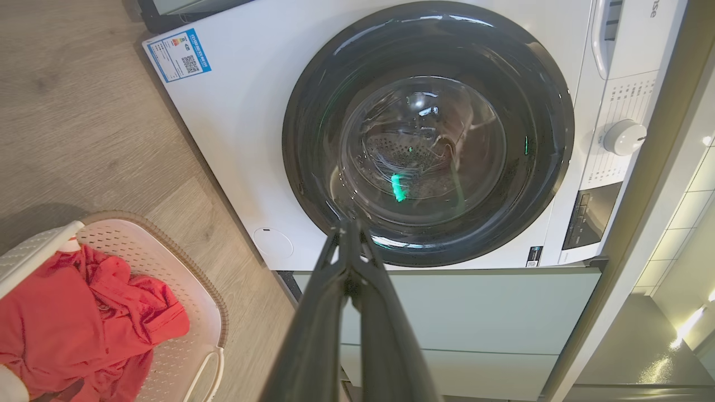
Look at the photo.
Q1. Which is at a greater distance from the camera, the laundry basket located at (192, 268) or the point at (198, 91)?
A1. point at (198, 91)

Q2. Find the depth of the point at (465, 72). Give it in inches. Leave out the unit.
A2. 15.6

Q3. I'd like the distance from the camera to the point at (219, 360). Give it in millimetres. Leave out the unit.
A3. 418

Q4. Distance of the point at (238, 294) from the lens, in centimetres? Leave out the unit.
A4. 70.1

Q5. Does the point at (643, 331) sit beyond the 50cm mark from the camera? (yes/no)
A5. Yes

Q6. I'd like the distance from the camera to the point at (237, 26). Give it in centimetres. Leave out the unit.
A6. 42.5

